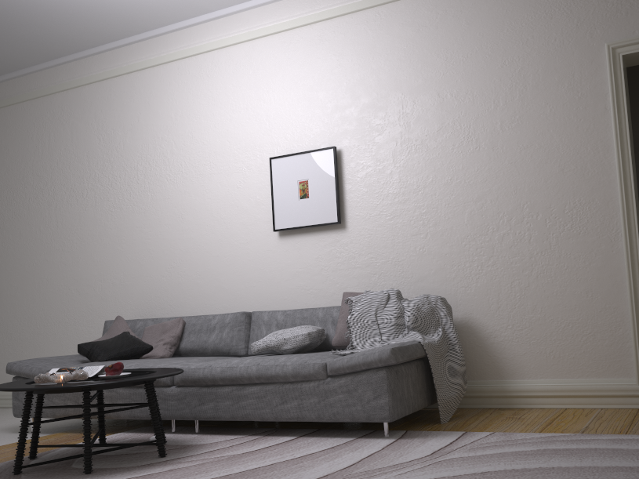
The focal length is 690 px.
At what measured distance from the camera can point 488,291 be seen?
4.57 m

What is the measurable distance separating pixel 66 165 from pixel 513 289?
170 inches

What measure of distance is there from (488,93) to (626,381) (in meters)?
2.07

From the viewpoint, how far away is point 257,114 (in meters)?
5.59

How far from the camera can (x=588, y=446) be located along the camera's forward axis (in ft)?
10.2

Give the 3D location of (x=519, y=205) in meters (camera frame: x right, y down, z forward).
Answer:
(1.31, -0.23, 4.49)

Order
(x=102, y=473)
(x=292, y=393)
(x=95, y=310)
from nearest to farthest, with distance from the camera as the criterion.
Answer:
(x=102, y=473) < (x=292, y=393) < (x=95, y=310)

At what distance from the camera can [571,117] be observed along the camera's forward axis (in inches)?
172

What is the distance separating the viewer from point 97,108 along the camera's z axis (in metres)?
6.47

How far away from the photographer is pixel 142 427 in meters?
4.76

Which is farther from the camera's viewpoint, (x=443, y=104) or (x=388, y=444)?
(x=443, y=104)

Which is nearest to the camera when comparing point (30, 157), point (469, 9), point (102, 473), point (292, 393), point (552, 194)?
point (102, 473)

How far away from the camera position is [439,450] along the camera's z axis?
327cm

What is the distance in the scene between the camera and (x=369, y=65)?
16.8 ft

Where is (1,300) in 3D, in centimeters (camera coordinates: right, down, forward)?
(-306, 60, 697)

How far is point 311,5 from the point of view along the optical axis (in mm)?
5397

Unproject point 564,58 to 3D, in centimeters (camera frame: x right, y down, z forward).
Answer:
(158, -117, 441)

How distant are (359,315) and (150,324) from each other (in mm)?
1962

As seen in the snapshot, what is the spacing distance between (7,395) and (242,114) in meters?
3.60

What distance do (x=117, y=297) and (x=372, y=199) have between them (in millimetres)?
2574

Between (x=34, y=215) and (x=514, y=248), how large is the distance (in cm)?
459

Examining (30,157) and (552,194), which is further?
(30,157)

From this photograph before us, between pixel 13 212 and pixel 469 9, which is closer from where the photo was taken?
pixel 469 9
